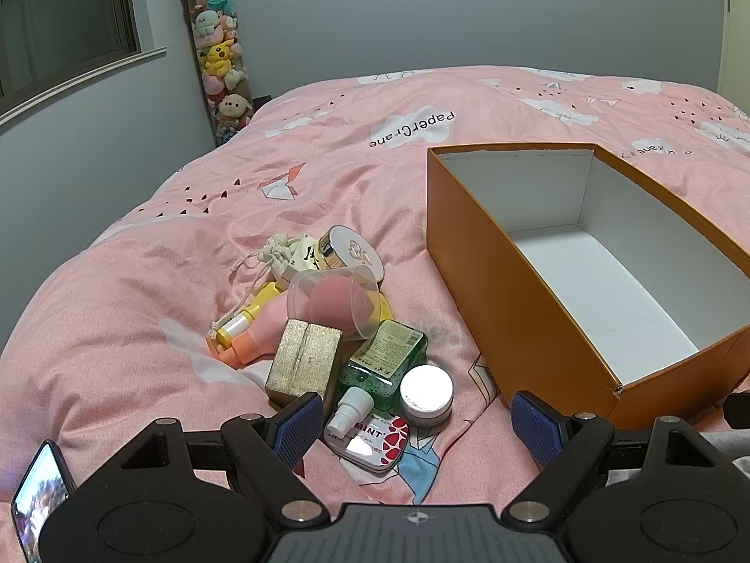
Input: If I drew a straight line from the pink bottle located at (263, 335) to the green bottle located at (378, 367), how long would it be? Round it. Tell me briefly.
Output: 4 inches or so.
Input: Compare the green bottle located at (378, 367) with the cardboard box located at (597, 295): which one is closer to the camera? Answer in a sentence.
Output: The closer one is the green bottle.
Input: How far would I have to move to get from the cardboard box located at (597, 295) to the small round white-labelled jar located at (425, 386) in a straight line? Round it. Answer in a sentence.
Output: They're about 8 inches apart.
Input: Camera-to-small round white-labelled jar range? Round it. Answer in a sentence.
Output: Its depth is about 11 inches.
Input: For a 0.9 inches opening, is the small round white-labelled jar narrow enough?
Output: No.
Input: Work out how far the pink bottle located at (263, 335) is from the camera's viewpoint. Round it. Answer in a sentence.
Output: It's roughly 12 inches from the lens.
